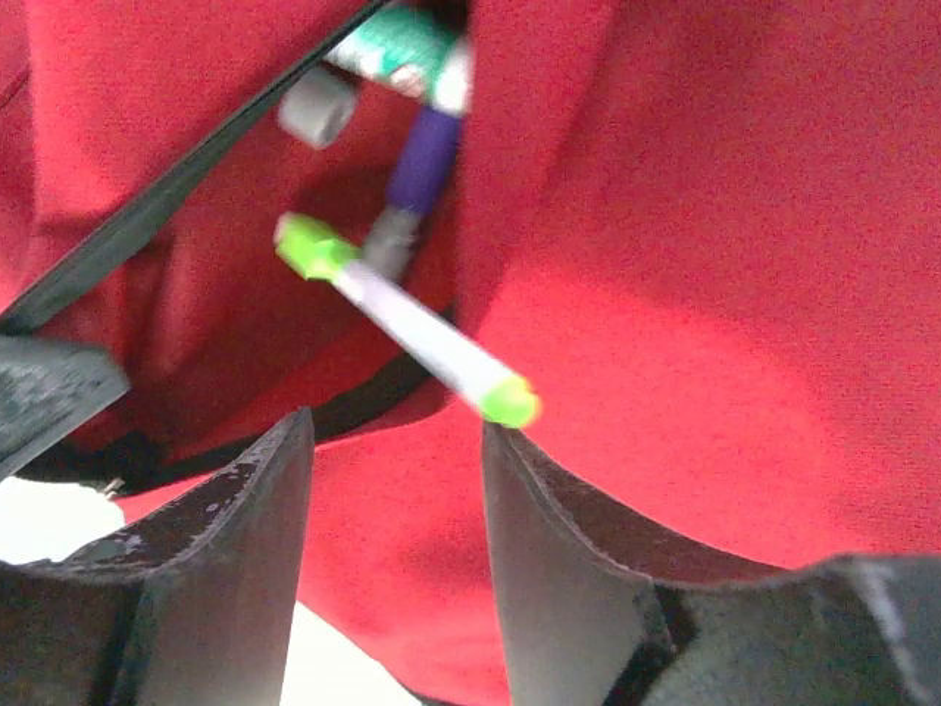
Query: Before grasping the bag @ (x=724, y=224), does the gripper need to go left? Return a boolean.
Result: false
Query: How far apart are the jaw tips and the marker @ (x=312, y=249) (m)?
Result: about 0.055 metres
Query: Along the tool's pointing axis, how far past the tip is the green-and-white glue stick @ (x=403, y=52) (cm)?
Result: about 7.2 centimetres
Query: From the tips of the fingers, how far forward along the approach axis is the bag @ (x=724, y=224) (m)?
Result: about 0.047 metres
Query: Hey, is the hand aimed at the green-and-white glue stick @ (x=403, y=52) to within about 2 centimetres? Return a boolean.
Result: false
